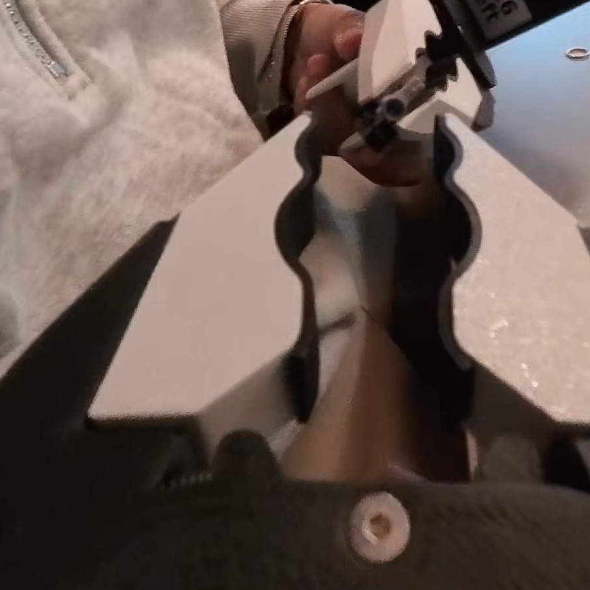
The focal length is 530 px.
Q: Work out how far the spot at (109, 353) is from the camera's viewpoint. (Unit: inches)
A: 3.1
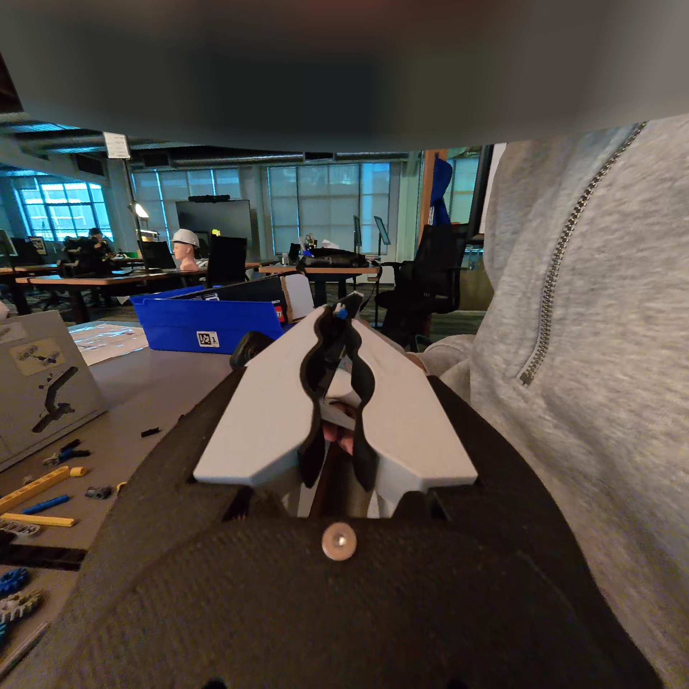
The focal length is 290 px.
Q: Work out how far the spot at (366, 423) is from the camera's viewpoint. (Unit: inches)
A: 3.0
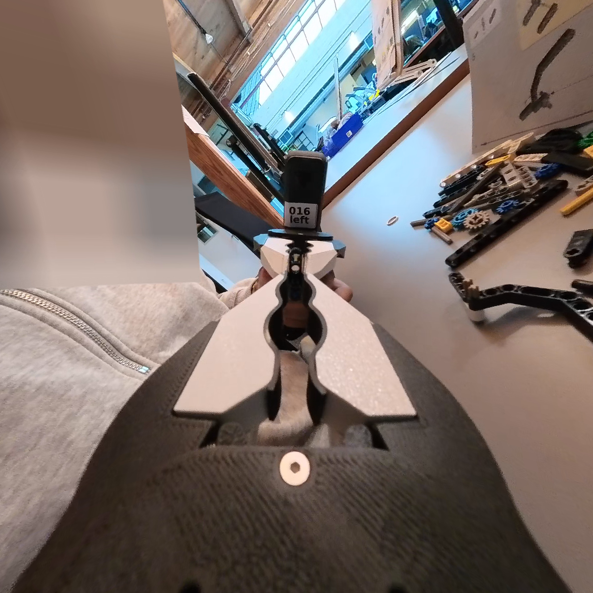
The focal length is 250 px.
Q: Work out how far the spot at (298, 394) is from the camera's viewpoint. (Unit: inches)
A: 8.3
